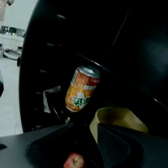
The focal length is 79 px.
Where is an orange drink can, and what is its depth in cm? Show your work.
Position in the image: (82, 88)
Opposite edges: (69, 84), (92, 94)
Span in the image = √((92 − 69)² + (94 − 84)²) = 25 px
Physical span ≈ 5.8 cm
Depth = focal length × physical span / span in the image = 79 × 5.8 / 25 = 18.3 cm
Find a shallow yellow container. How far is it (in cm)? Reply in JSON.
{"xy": [118, 119], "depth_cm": 22.6}
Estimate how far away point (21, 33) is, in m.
1.910
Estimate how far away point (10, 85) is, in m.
0.740
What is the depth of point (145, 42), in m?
0.225
